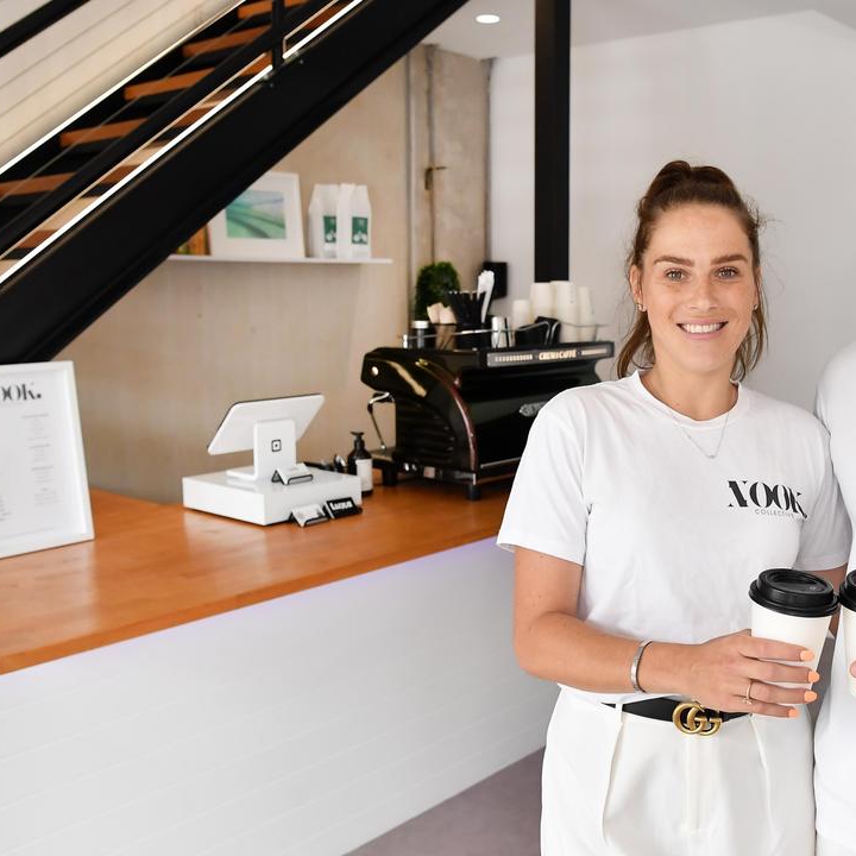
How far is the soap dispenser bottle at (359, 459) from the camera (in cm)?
340.8
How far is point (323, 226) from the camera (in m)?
5.14
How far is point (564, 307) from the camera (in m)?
3.80
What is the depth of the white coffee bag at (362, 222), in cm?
524.2
